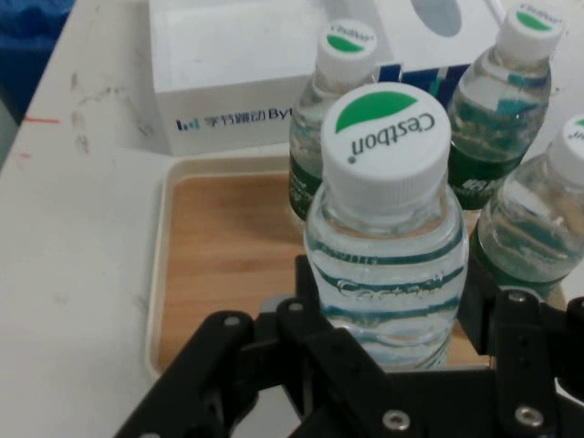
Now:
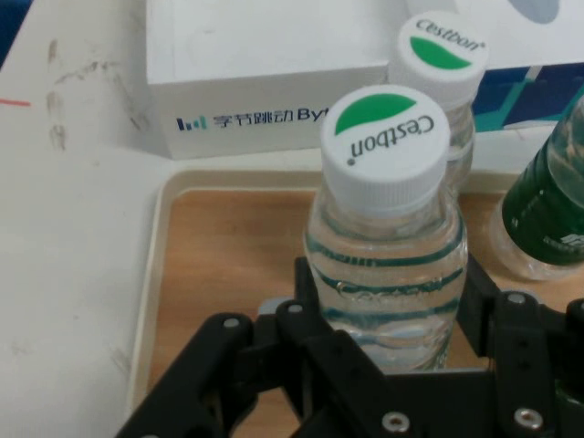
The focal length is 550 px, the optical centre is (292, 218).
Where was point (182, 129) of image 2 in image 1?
[181, 129]
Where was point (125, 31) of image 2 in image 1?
[131, 63]
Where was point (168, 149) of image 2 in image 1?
[169, 145]
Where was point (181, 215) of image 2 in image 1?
[182, 196]
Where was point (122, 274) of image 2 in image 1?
[138, 241]
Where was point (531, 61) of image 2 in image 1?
[439, 64]
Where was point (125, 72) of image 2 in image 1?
[133, 94]
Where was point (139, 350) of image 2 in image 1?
[155, 290]
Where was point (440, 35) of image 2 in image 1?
[345, 32]
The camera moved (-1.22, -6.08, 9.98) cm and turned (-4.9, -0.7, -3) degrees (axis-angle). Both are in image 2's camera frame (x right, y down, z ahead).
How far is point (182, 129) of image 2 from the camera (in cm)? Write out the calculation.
Same point in image 1: (181, 129)
Lens distortion: small
With the camera's turn undone = (181, 129) rotated by (4.9, 0.7, 3) degrees = (192, 75)
Parallax in y = 75 − 129 = -54 px
Pixels from centre = 75 − 218 = -143 px
Depth = (focal length × move down − pixels from centre × move ahead) ÷ parallax = (550 × (-6.08) − (-143) × 9.98) ÷ (-54) = (-3344 − (-1427.14)) ÷ (-54) = -1916.86 ÷ (-54) = 35.5 cm
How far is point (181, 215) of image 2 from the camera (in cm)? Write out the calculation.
Same point in image 1: (182, 196)
Lens distortion: small
With the camera's turn undone = (182, 196) rotated by (4.9, 0.7, 3) degrees = (191, 143)
Parallax in y = 143 − 215 = -72 px
Pixels from centre = 143 − 218 = -75 px
Depth = (focal length × move down − pixels from centre × move ahead) ÷ parallax = (550 × (-6.08) − (-75) × 9.98) ÷ (-72) = (-3344 − (-748.5)) ÷ (-72) = -2595.5 ÷ (-72) = 36.0 cm
